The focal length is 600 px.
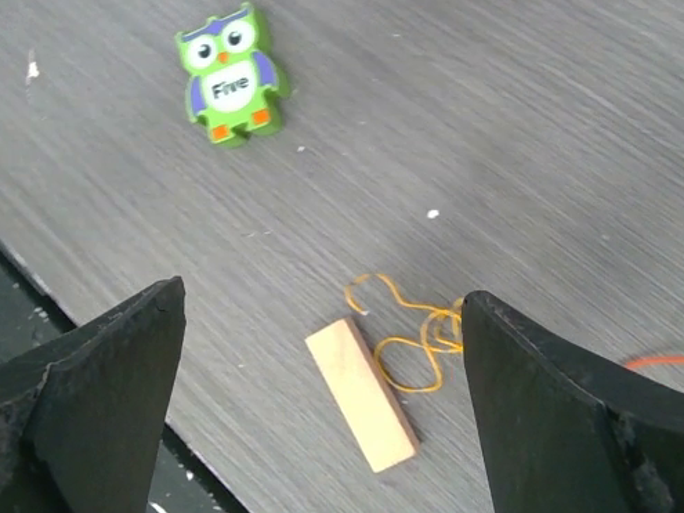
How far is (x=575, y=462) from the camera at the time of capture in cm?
8.3

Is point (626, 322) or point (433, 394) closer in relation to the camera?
point (626, 322)

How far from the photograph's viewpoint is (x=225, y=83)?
1.047 feet

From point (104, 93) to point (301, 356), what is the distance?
0.203 meters

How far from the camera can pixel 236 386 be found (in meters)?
0.337

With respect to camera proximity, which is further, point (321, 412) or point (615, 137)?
point (321, 412)

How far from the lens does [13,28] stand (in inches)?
15.15

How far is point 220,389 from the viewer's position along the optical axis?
34.0 centimetres

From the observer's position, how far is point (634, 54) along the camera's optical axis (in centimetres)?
27.8

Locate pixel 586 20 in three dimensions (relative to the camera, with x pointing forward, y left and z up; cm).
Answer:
(28.4, -11.8, 11.4)

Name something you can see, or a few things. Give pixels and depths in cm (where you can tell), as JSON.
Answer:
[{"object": "loose yellow-orange strand", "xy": [406, 340]}, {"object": "owl", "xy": [230, 75], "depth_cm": 31.8}, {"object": "block", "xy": [362, 396], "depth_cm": 30.2}]

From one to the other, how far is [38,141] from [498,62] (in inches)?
11.33

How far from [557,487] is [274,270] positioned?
0.827ft

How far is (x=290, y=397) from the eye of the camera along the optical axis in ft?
1.076

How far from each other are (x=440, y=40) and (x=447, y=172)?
2.69 inches

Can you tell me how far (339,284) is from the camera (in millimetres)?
320

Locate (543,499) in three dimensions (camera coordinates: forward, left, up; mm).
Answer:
(95, -31, -38)

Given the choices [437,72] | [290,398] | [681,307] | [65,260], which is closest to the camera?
[681,307]
